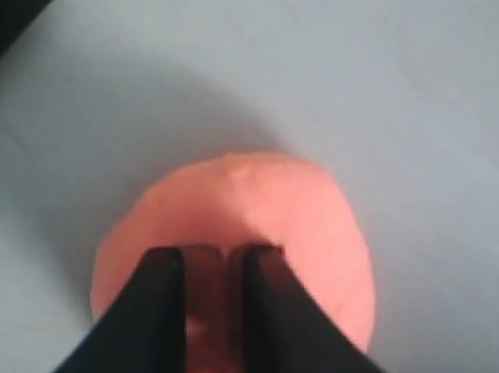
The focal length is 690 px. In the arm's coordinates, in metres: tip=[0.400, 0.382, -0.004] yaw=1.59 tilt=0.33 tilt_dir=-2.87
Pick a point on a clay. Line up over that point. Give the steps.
Clay: at (227, 203)
Going straight down, the gripper lands at: (217, 300)
Offset right in the image: about 0.001 m
Offset up in the image: about 0.017 m
Image right, in the arm's axes = (cos(yaw), sin(yaw)) = (cos(1.59), sin(1.59)) = (-0.019, 1.000)
Image up, in the arm's axes = (-sin(yaw), cos(yaw)) = (-1.000, -0.019)
Move = offset right * image right + offset up * image up = 0.001 * (-0.019, 1.000) + 0.017 * (-1.000, -0.019) = (-0.017, 0.001) m
New position = tip + move = (0.400, 0.382) + (-0.017, 0.001) = (0.383, 0.383) m
Distance to move = sqrt((-0.017)^2 + 0.001^2) = 0.017 m
Lined up before the move (within 0.02 m)? 0.017 < 0.02, so yes
